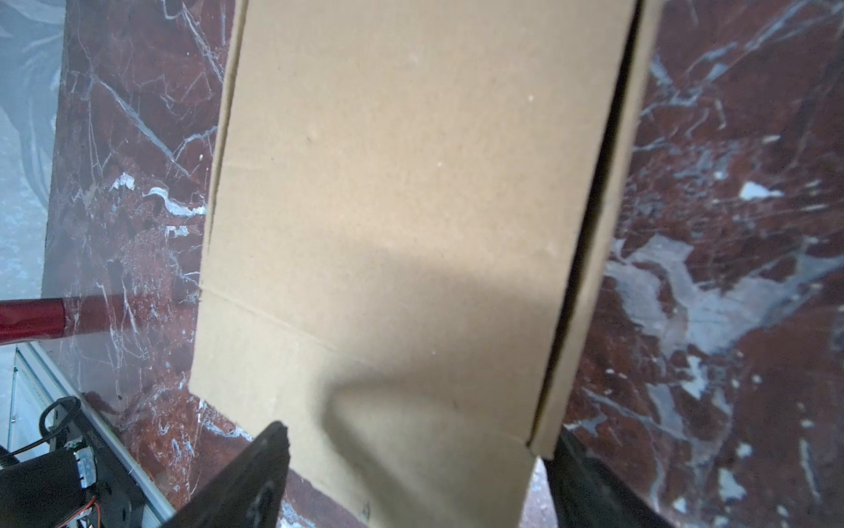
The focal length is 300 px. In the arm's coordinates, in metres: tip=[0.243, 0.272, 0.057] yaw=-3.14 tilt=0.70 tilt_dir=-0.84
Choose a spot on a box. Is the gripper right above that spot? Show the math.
Box: pixel (411, 183)
Going straight down, the gripper lands at: (407, 436)
Gap right in the picture ≈ 0.005 m
Gap up in the picture ≈ 0.074 m
Picture right, in the arm's axes = (cos(yaw), sin(yaw)) = (cos(-3.14), sin(-3.14)) = (-1.000, -0.002)
Picture up, in the arm's axes = (-sin(yaw), cos(yaw)) = (0.002, -1.000)
Move = gap right · picture right + gap up · picture up = 0.005 · (-1.000, -0.002) + 0.074 · (0.002, -1.000) = (-0.005, -0.074) m
New position = tip + move = (0.243, 0.272) + (-0.005, -0.074) = (0.238, 0.198) m
Distance to move = √((-0.005)² + (-0.074)²) = 0.074 m
Lined up (within 0.02 m)? 0.074 ≥ 0.02, so no
